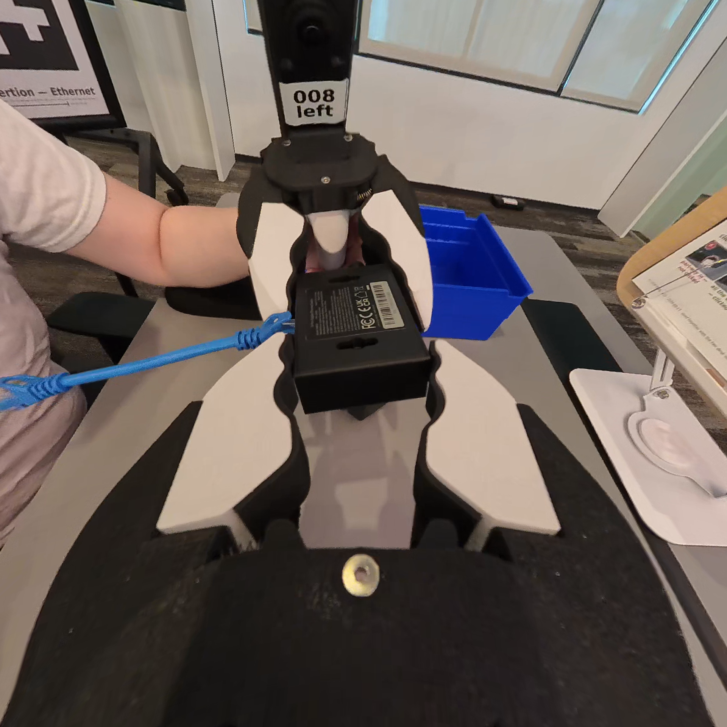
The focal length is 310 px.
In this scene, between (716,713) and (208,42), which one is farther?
(208,42)

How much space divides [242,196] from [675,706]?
233 millimetres

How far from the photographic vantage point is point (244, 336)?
14.7cm

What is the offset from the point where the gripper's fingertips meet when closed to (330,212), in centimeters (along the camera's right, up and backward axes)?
(-2.2, 9.1, -6.2)

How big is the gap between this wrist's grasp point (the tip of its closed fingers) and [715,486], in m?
0.490

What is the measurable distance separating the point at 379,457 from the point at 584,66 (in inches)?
130.95

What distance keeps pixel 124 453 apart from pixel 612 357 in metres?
0.666

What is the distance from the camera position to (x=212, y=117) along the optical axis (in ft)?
6.587

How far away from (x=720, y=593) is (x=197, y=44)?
2874 mm

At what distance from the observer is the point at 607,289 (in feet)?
6.907

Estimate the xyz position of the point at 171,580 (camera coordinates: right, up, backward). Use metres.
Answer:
(-0.032, -0.036, -0.051)

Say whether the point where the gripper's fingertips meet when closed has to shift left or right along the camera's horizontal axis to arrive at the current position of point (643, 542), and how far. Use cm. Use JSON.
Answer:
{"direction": "right", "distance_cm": 28.7}

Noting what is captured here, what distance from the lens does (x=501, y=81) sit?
7.373ft

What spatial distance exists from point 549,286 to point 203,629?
2.297 ft

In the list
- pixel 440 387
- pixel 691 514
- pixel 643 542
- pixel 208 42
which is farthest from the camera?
pixel 208 42

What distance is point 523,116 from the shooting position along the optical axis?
2361 millimetres

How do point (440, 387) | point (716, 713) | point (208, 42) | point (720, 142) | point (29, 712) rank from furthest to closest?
point (720, 142), point (208, 42), point (716, 713), point (440, 387), point (29, 712)

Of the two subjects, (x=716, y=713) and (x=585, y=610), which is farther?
(x=716, y=713)

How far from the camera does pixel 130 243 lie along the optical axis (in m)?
0.347

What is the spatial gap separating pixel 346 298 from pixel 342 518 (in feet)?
0.738

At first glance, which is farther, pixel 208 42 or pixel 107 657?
pixel 208 42

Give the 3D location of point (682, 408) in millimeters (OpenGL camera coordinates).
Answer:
(450, -64, -431)

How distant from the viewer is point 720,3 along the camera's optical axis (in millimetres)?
1964

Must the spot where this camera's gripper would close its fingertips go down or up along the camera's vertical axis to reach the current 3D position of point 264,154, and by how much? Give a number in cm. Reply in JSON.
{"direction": "up", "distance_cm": 12.1}

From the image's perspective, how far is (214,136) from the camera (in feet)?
6.828

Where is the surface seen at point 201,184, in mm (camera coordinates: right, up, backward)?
(-1166, 1286, -2193)

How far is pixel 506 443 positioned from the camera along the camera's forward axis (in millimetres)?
77
